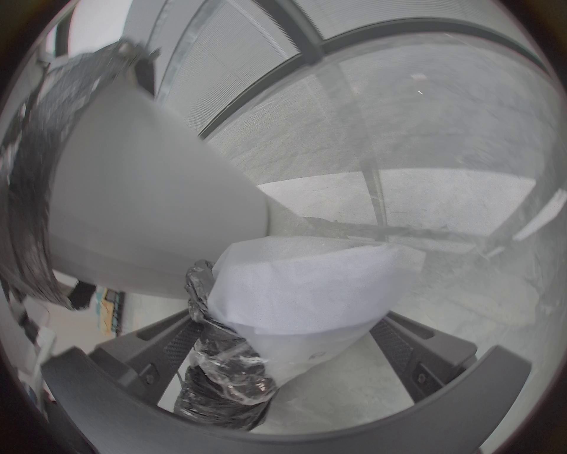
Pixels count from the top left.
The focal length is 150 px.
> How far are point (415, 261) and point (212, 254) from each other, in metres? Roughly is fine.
Roughly 0.15 metres.
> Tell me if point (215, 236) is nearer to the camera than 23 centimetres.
Yes.
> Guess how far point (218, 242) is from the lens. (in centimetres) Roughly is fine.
Roughly 12 centimetres.
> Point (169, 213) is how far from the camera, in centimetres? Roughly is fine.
Roughly 9 centimetres.
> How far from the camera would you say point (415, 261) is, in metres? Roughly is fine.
Roughly 0.08 metres.
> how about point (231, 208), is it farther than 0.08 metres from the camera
Yes.
